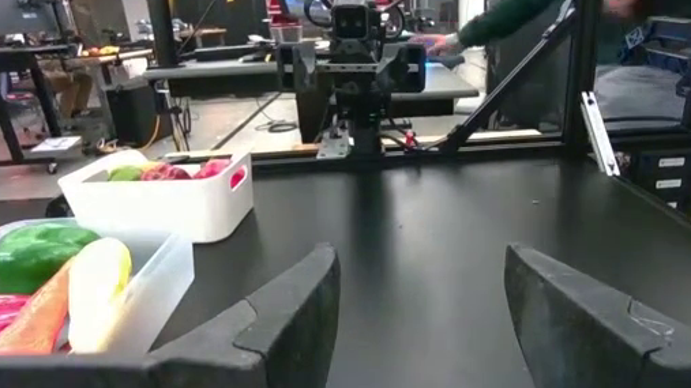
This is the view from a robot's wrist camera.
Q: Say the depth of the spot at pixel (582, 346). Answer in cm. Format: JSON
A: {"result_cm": 7}
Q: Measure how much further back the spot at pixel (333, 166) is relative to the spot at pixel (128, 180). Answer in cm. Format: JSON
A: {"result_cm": 22}
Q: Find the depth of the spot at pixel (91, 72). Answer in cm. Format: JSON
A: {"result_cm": 459}
